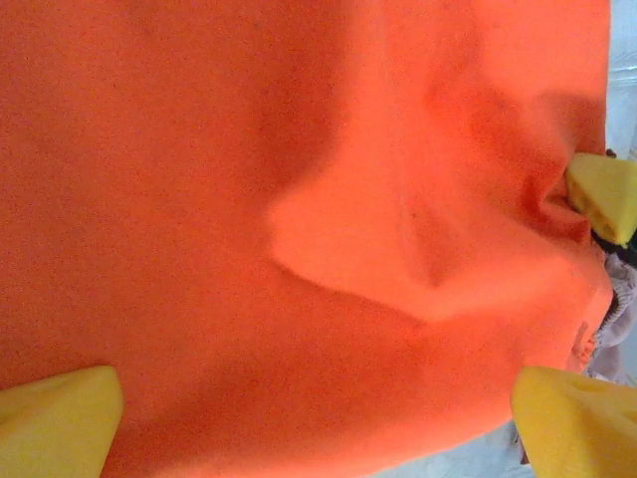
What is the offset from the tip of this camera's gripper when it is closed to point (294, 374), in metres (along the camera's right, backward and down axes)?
(-0.007, -0.036, 0.009)

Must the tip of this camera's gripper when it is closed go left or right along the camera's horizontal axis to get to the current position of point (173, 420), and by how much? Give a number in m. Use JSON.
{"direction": "left", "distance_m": 0.039}

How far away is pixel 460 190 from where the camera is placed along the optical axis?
18.1cm

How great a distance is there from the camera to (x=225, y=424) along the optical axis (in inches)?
4.43

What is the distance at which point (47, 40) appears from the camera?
81 millimetres

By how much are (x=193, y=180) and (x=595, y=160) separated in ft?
0.860

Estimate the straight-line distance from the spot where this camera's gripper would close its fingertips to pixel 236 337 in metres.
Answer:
0.037

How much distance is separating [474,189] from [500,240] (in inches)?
1.07

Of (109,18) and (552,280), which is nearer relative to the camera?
(109,18)

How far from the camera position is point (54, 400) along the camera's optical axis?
73 millimetres

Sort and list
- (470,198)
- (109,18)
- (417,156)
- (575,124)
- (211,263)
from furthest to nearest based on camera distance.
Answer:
1. (575,124)
2. (470,198)
3. (417,156)
4. (211,263)
5. (109,18)

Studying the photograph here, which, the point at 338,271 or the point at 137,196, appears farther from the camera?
the point at 338,271

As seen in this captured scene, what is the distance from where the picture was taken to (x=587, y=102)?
23.9 cm

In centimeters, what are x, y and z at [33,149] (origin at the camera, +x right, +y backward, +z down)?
(-6.1, -8.5, -2.0)

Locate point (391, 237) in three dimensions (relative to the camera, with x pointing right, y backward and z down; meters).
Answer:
(0.028, -0.139, -0.001)

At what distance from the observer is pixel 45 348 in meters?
0.087

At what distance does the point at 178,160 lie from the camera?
104 mm

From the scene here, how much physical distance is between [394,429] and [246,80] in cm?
13.1

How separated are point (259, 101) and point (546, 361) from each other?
0.610ft

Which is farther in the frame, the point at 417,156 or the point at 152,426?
the point at 417,156

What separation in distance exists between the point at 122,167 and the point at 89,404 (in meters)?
0.055

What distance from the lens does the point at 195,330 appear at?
0.367 ft

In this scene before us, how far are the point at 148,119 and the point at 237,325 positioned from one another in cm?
6.3

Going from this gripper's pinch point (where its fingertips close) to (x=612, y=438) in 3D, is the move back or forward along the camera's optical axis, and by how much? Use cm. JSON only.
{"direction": "back", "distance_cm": 2.9}

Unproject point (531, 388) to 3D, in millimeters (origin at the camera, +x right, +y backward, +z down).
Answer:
(49, -86, 33)

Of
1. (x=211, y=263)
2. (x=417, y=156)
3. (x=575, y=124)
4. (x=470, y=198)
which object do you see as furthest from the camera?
(x=575, y=124)

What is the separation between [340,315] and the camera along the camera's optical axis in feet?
0.463
